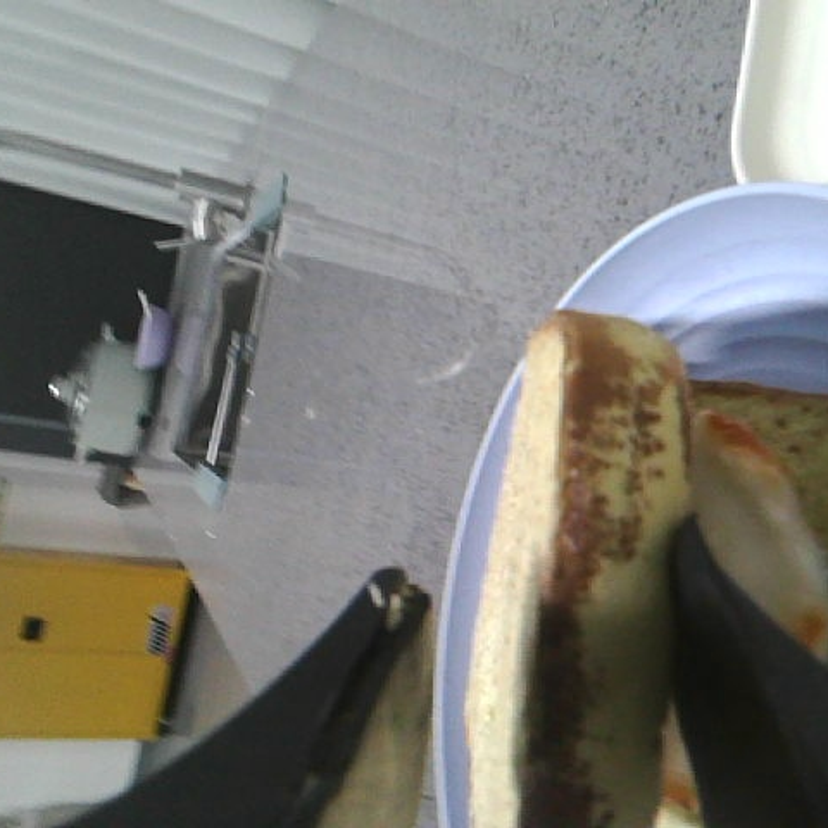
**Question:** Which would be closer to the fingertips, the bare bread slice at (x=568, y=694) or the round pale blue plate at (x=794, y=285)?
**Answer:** The bare bread slice.

